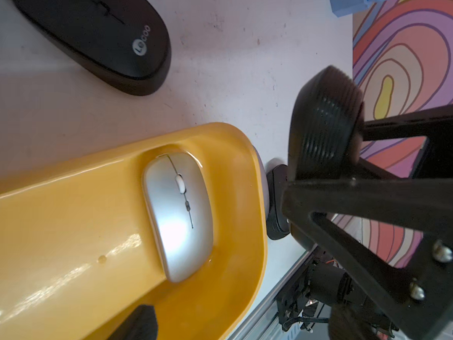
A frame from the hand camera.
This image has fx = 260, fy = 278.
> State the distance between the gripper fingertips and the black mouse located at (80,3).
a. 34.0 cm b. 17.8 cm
b. 17.8 cm
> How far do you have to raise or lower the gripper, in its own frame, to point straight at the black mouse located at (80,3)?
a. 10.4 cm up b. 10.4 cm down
a. 10.4 cm up
